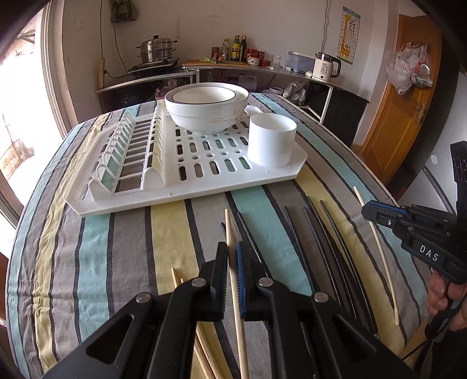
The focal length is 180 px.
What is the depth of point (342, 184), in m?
0.259
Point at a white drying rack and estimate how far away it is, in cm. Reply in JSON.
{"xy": [187, 193], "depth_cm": 20.3}
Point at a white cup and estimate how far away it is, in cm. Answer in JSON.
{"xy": [272, 140], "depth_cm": 21.7}
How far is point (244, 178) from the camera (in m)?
0.228
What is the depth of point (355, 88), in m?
1.312
